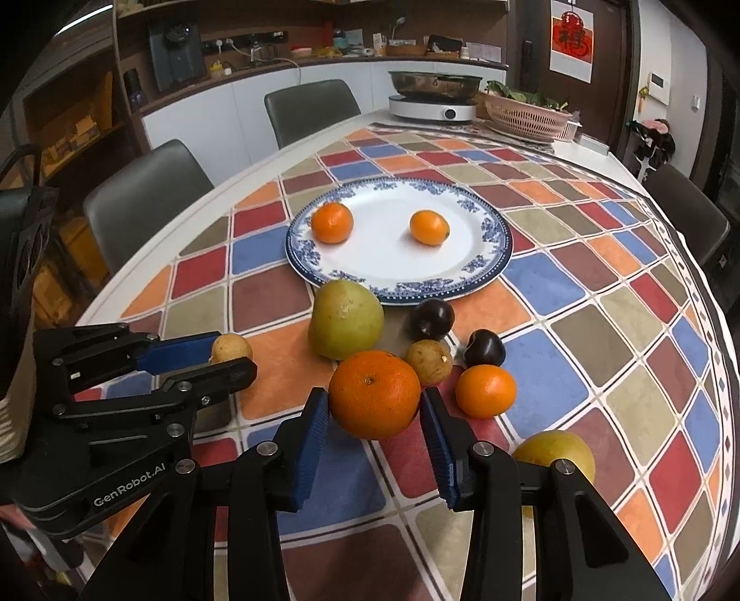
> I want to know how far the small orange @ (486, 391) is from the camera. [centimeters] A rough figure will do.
About 14 cm.
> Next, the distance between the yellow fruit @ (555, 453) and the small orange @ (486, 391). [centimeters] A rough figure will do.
About 5 cm.
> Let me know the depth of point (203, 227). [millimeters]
About 324 mm.
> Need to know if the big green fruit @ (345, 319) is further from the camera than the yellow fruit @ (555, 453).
Yes.
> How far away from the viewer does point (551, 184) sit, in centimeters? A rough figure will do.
About 36 cm.
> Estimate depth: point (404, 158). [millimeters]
About 417 mm.
